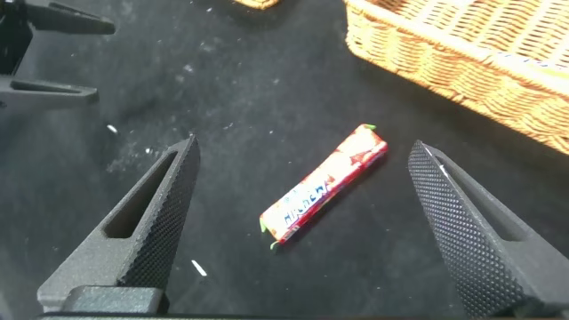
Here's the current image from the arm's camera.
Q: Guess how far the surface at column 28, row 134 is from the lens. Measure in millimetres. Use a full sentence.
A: The surface at column 28, row 134 sits 405 millimetres from the camera.
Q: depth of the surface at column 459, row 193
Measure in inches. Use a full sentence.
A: From the viewpoint of this photo, the surface at column 459, row 193 is 3.6 inches away.
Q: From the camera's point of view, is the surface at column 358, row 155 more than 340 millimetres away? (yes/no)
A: No
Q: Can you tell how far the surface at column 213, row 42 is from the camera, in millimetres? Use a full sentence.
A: The distance from the camera to the surface at column 213, row 42 is 360 millimetres.
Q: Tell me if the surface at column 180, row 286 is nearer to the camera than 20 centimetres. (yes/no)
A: No
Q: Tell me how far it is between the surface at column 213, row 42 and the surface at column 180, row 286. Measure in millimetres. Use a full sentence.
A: A straight line from the surface at column 213, row 42 to the surface at column 180, row 286 would be 284 millimetres long.
